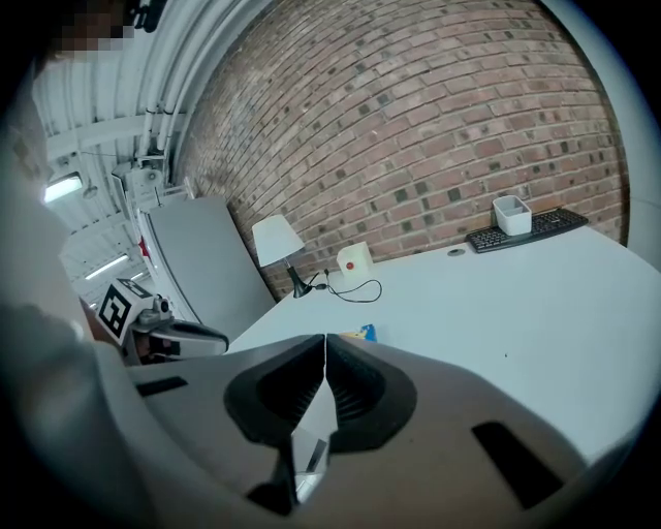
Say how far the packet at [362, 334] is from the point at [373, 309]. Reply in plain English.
The segment joining the packet at [362, 334] and the point at [373, 309] has a length of 10.5 cm.
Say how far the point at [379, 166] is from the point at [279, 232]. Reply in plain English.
The segment joining the point at [379, 166] and the point at [279, 232] has a length of 45.7 cm.
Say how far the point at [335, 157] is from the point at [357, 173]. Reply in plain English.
The segment joining the point at [335, 157] and the point at [357, 173] has a length of 11.8 cm.
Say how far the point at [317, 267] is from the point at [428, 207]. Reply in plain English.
The segment joining the point at [317, 267] and the point at [428, 207] has a length of 60.3 cm.
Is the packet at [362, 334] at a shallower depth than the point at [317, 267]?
yep
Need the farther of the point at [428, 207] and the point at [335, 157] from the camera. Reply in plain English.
Between the point at [428, 207] and the point at [335, 157], the object deeper in the scene is the point at [335, 157].
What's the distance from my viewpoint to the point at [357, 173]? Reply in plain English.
The range from the camera to the point at [357, 173] is 55.8 cm.
